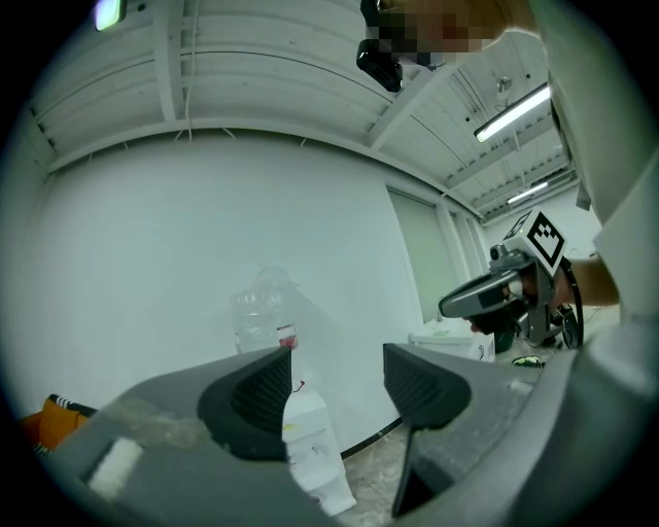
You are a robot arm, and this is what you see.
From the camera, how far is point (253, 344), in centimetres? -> 50.7
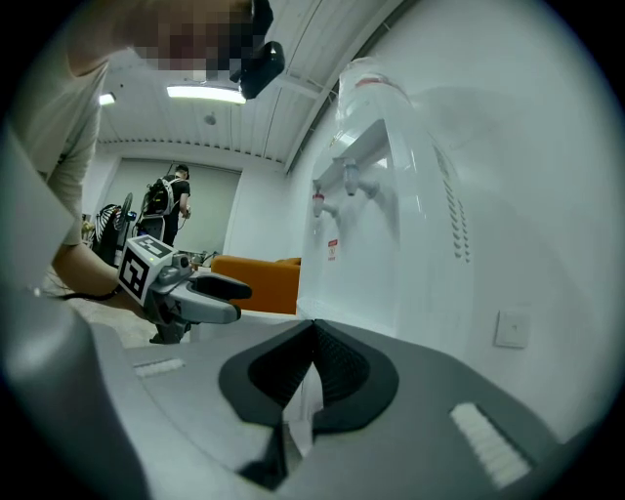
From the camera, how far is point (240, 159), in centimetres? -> 284.6
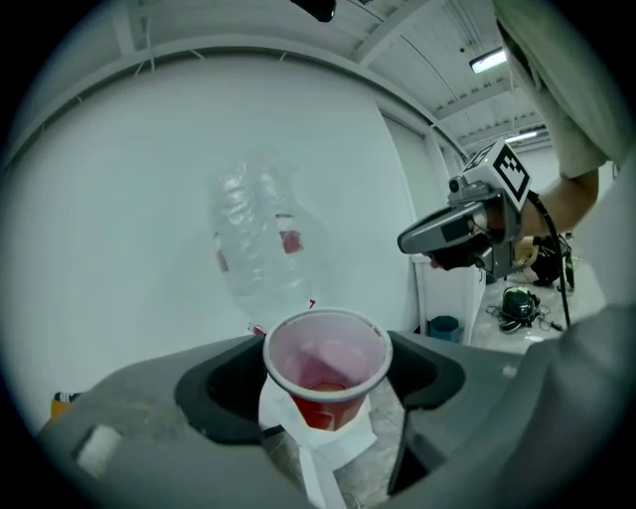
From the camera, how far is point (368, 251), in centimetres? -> 95.7
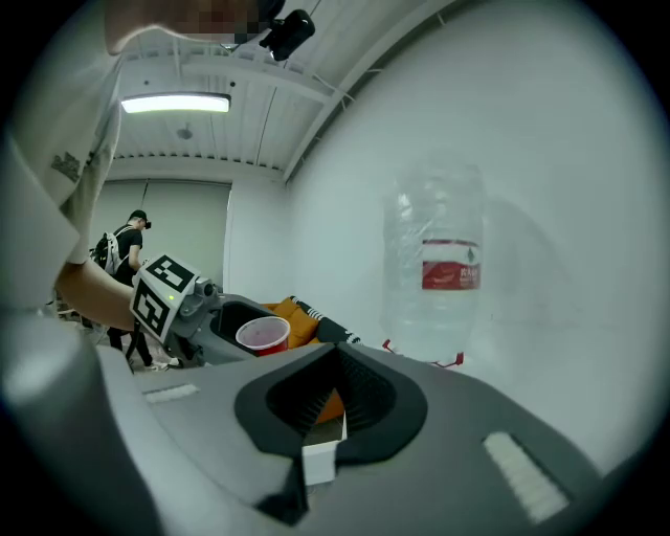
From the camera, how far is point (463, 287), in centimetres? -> 28.4
